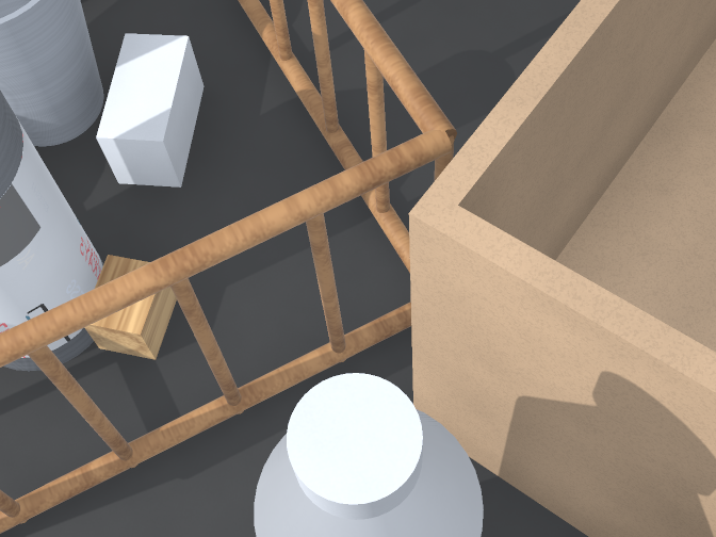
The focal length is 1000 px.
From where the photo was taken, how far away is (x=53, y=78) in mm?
460

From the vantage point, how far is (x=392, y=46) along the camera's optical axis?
352 millimetres

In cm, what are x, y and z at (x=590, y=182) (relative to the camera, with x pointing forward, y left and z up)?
(42.7, -9.9, 3.6)

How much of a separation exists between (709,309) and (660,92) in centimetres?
10.0

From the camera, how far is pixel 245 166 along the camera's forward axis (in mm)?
492

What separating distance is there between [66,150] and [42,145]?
0.013 metres

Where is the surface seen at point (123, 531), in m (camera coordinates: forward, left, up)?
(0.411, 0.097, -0.108)

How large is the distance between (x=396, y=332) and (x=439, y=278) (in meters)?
0.145

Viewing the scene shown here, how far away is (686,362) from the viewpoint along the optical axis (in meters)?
0.252

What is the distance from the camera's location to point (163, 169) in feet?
1.563

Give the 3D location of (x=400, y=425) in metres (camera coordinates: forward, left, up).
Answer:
(0.220, -0.009, -0.035)

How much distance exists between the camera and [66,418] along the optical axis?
1.429 ft

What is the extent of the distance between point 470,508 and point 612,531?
0.136 m

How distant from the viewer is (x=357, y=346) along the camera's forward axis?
0.433m

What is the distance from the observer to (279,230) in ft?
1.062

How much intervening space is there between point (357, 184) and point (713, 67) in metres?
0.257

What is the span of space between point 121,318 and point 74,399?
79 mm

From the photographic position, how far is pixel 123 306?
1.031 ft
